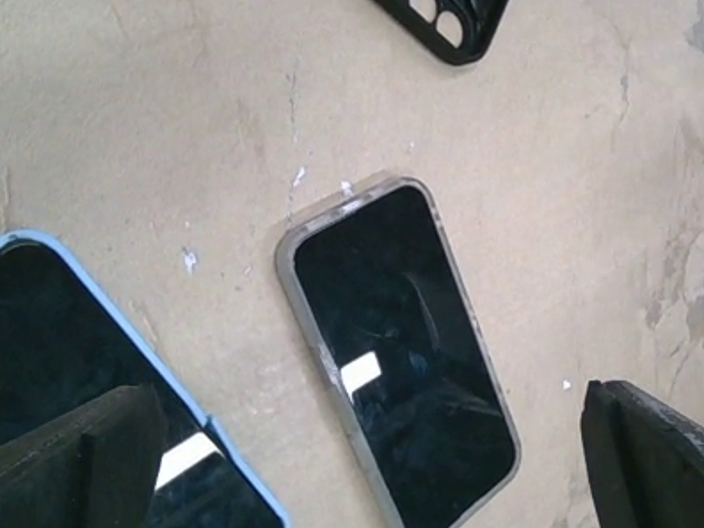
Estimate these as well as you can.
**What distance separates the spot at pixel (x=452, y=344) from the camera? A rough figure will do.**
33 centimetres

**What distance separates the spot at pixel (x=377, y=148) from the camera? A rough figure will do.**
32 centimetres

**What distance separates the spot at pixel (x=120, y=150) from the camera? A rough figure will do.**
26 centimetres

